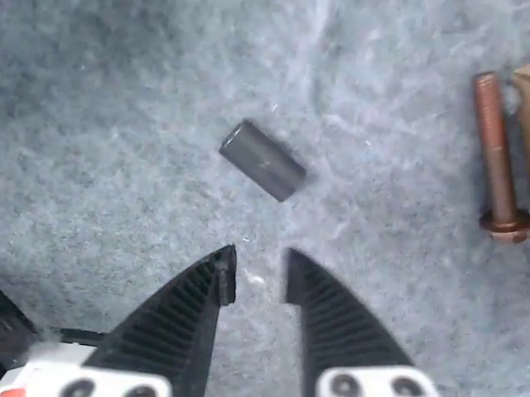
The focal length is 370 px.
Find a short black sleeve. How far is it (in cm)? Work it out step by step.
Location: (263, 160)
Edges: (231, 133), (299, 188)
Span in pixels = √((299 − 231)² + (188 − 133)²) = 87 px
True span ≈ 4.1 cm
Depth = focal length × true span / span in pixels = 370 × 4.1 / 87 = 17.4 cm
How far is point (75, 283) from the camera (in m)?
0.21
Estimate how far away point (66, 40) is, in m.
0.15
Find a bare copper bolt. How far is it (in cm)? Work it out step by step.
Location: (494, 156)
Edges: (497, 78), (505, 240)
Span in pixels = √((505 − 497)² + (240 − 78)²) = 162 px
True span ≈ 7.2 cm
Depth = focal length × true span / span in pixels = 370 × 7.2 / 162 = 16.4 cm
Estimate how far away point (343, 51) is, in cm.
15.5
